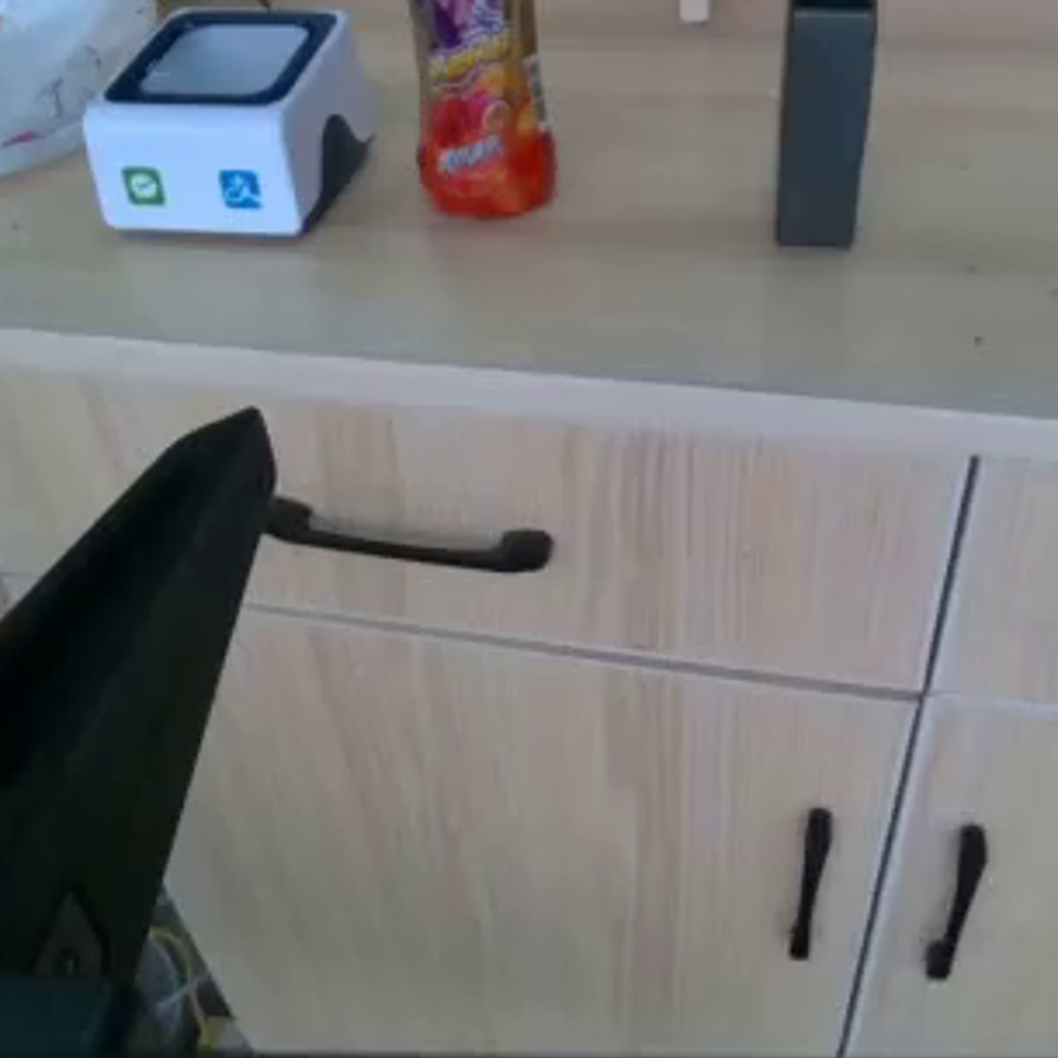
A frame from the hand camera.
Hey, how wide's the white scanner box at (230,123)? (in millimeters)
Around 133 mm, I'd say.
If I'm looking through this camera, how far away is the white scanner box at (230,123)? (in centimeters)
About 47.7 cm.
